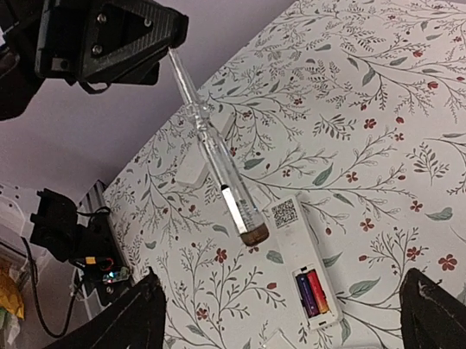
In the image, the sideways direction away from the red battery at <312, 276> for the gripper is left.
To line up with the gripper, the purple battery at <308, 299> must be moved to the left in this image.
